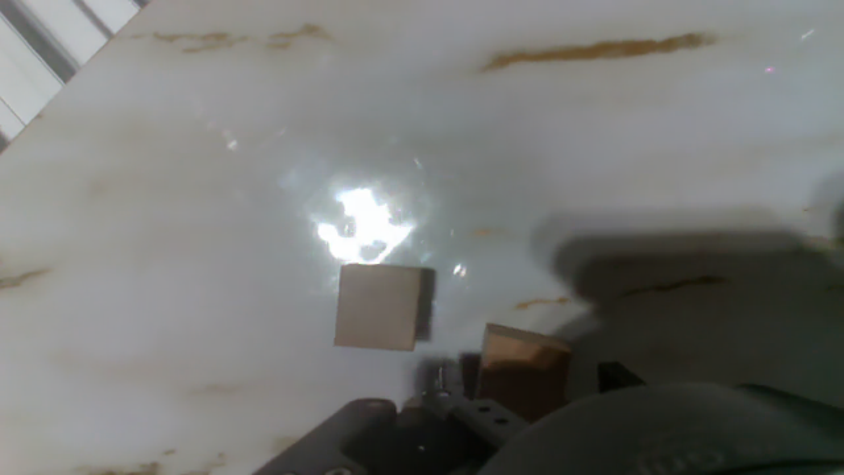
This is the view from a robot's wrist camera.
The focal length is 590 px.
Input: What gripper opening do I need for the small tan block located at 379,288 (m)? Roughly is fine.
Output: About 0.03 m, judging by the image.
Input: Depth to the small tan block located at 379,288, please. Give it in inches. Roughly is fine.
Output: About 8 in from the camera.
